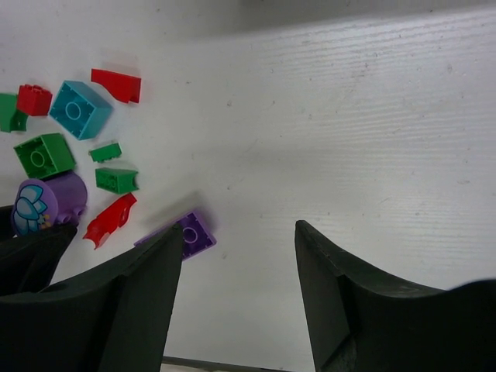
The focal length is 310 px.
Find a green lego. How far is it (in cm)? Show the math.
Pixel: (45, 156)
Opposite edges: (24, 167), (67, 146)
Size in the image = sqrt((67 - 24)^2 + (167 - 146)^2) = 48 px
True size ≈ 3.8 cm
Distance from the camera = focal length * true size / size in the image = 310 * 3.8 / 48 = 24.5 cm
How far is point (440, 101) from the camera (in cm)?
19.7
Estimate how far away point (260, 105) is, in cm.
22.0
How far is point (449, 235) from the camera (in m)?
0.22
